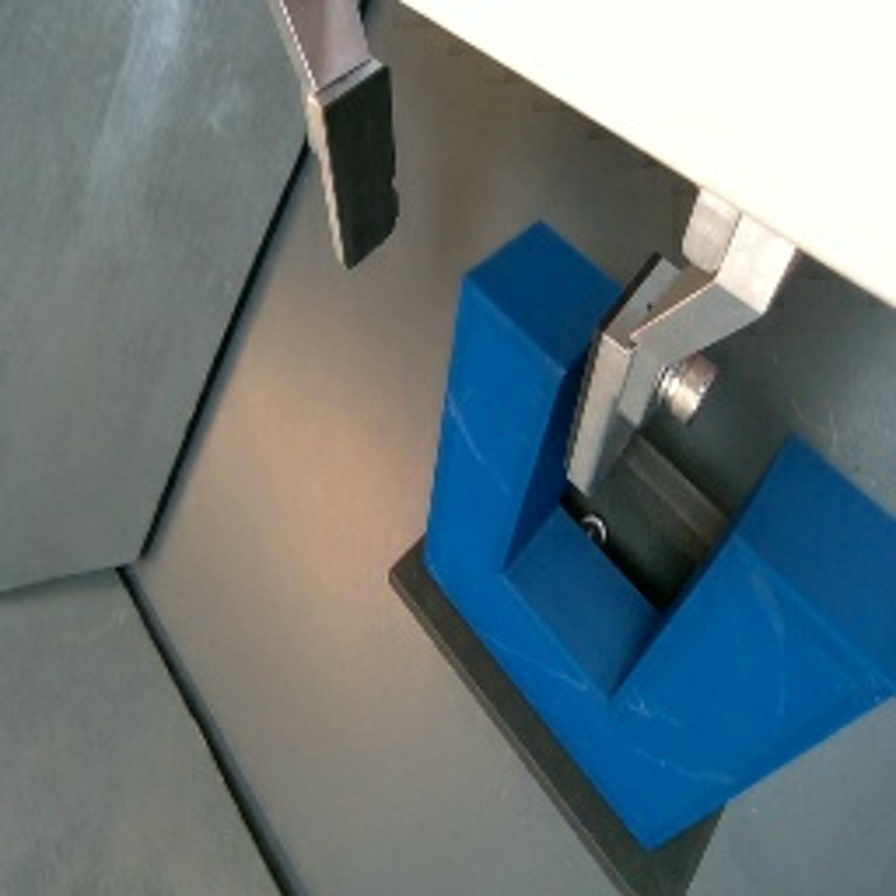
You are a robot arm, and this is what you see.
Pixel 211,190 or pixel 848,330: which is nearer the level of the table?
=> Pixel 848,330.
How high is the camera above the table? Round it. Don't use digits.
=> Twenty-one centimetres.
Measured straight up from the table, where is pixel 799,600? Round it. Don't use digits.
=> Nine centimetres.
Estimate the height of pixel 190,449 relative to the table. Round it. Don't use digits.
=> Zero centimetres.
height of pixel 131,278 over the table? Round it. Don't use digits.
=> Four centimetres.
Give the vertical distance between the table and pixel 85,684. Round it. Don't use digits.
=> Three centimetres.
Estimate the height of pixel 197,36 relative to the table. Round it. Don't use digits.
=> Five centimetres.
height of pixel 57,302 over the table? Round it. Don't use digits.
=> Six centimetres.
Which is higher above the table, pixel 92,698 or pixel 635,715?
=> Pixel 635,715.
